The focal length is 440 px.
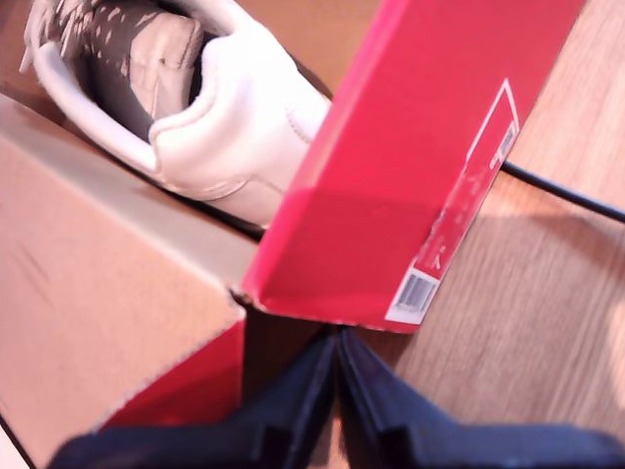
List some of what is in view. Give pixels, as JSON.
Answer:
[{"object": "black cable", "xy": [569, 195]}]

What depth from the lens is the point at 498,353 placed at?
6.53 inches

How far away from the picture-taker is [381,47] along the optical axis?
81 mm

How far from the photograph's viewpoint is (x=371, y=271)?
11.5 centimetres

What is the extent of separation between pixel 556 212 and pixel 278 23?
188 millimetres

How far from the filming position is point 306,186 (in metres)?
0.081

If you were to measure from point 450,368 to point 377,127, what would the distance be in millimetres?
119

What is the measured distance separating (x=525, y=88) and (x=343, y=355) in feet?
0.386

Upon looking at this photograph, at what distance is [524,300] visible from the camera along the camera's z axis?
16.6 cm

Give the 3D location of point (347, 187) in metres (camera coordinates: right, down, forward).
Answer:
(0.007, -0.009, 0.090)

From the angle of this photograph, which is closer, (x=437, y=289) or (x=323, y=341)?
(x=323, y=341)

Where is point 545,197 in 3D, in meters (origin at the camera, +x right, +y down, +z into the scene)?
(0.091, -0.014, 0.172)

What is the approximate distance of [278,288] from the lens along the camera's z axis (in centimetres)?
8.8

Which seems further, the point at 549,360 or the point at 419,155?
the point at 549,360

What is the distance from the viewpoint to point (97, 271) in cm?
12.3

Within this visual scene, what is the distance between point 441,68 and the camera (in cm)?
10.0

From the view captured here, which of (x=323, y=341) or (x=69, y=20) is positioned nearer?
(x=323, y=341)
